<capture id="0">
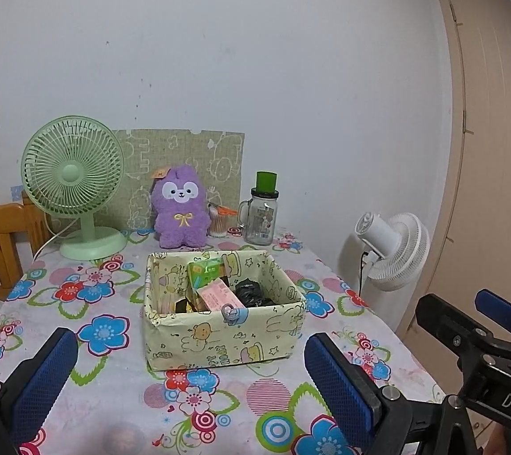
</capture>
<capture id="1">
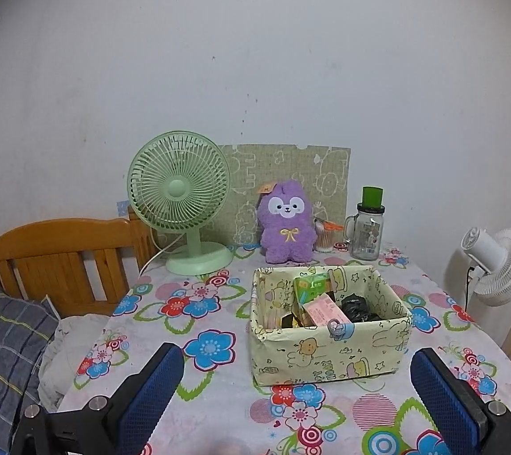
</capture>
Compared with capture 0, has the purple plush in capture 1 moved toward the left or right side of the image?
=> Right.
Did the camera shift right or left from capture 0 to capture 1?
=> Left.
